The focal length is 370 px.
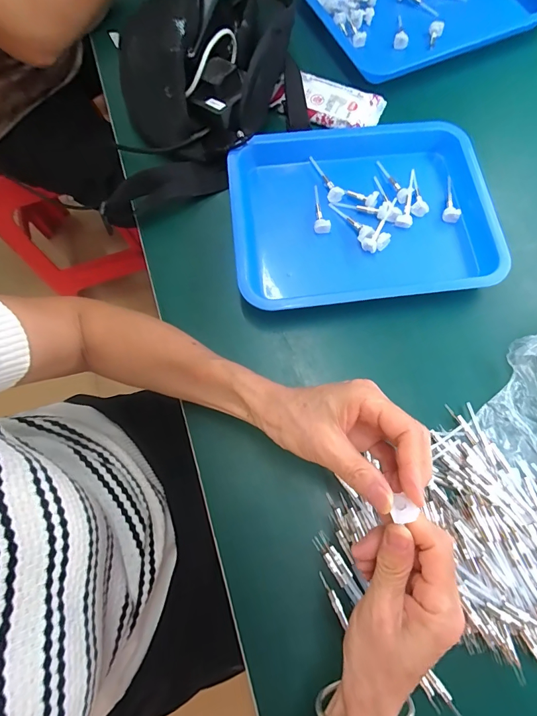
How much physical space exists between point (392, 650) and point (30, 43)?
2.409ft

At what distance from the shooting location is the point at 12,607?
0.827ft

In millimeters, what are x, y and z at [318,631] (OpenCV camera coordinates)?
(43, 220, 301)

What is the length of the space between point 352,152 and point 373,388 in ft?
1.108

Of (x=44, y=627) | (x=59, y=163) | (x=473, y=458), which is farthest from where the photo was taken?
(x=59, y=163)

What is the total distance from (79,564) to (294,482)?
0.177 m

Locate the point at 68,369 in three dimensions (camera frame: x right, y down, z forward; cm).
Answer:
(-17.8, 1.1, 36.5)

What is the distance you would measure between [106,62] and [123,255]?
0.607m

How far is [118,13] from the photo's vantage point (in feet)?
1.829

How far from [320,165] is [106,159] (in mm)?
355

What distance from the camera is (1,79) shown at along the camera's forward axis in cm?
64.7

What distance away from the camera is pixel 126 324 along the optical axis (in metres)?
0.347

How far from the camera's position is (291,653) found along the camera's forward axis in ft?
0.986

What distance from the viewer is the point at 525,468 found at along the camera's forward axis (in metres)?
0.324

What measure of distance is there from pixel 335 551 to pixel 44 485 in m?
0.234

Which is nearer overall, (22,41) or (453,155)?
(453,155)

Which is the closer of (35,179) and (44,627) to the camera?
(44,627)

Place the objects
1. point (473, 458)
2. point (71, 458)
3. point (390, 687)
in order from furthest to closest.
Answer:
1. point (71, 458)
2. point (473, 458)
3. point (390, 687)

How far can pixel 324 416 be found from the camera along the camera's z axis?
250 millimetres

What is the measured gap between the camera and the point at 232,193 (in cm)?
42.8

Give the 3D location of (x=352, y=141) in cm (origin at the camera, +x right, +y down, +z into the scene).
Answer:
(10.4, -26.1, 43.9)

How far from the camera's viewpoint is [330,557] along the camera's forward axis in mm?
317

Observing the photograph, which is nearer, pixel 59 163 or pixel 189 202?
pixel 189 202
